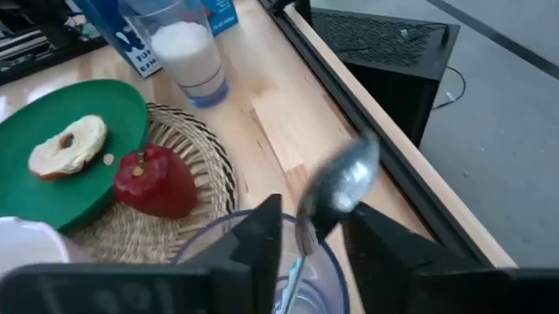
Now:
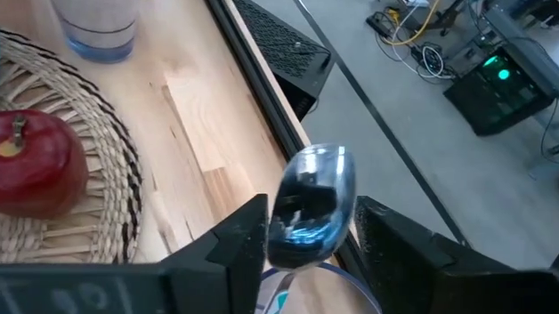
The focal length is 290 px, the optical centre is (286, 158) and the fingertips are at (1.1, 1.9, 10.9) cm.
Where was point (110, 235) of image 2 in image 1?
[215, 229]
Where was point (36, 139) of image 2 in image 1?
[150, 161]
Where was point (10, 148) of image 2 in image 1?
[138, 169]
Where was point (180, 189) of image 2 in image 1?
[266, 187]
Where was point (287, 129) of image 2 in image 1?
[360, 116]
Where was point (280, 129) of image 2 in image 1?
[354, 118]
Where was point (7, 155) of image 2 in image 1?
[137, 174]
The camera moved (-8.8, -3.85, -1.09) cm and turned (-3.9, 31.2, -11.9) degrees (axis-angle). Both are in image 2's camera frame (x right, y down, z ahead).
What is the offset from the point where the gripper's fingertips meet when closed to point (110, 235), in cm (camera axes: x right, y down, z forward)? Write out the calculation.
Match in image 1: (215, 229)
Lens distortion: small
With the camera's turn undone = (215, 229) rotated by (3.9, -31.2, 11.9) degrees = (-18, 188)
Parallax in x = -18 - 110 = -128 px
Pixels from centre = -18 - 286 = -304 px
Depth = (focal length · move right - pixels from centre · move ahead) / parallax = (290 · (-8.8) - (-304) · (-1.09)) / (-128) = (-2552 - 331.36) / (-128) = -2883.36 / (-128) = 22.5 cm
Right of the camera = (x - centre x) · depth / focal length = (110 - 286) · 22.5 / 290 = -13.7 cm
Down from the camera = (y - centre y) · depth / focal length = (235 - 158) · 22.5 / 290 = 6.0 cm
Offset = (right, down, depth) - fingertips = (-13.7, 6.0, 22.5) - (1.1, 1.9, 10.9) = (-14.8, 4.1, 11.6) cm
Between the fingers? no
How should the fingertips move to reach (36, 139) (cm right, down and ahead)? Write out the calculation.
Match in image 1: (150, 161)
Lens distortion: small
With the camera's turn undone = (150, 161) rotated by (3.9, -31.2, 11.9) degrees = (-143, 66)
Parallax in x = -143 - 36 = -179 px
Pixels from centre = -143 - 286 = -429 px
Depth = (focal length · move right - pixels from centre · move ahead) / parallax = (290 · (-8.8) - (-429) · (-1.09)) / (-179) = (-2552 - 467.61) / (-179) = -3019.61 / (-179) = 16.9 cm
Right of the camera = (x - centre x) · depth / focal length = (36 - 286) · 16.9 / 290 = -14.6 cm
Down from the camera = (y - centre y) · depth / focal length = (139 - 158) · 16.9 / 290 = -1.1 cm
Offset = (right, down, depth) - fingertips = (-14.6, -1.1, 16.9) - (1.1, 1.9, 10.9) = (-15.7, -3.0, 6.0) cm
Between the fingers? no
